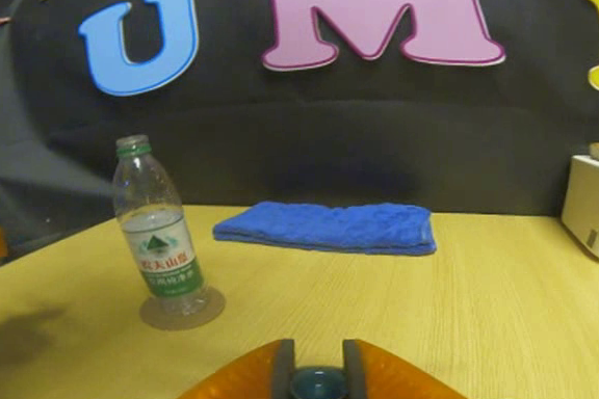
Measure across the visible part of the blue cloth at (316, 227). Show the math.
Real size ~ 36.1 cm
Edges: (216, 225), (431, 230)
Size in pixels = sqrt((431 - 216)**2 + (230 - 225)**2) = 215 px
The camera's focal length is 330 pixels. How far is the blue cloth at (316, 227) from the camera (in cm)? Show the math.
Distance from the camera = focal length * real size / size in pixels = 330 * 36.1 / 215 = 55.4 cm
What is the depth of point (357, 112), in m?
0.551
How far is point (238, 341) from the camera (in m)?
0.310
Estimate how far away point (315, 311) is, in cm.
35.8
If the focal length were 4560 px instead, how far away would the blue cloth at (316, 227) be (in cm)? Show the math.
Distance from the camera = focal length * real size / size in pixels = 4560 * 36.1 / 215 = 765.7 cm
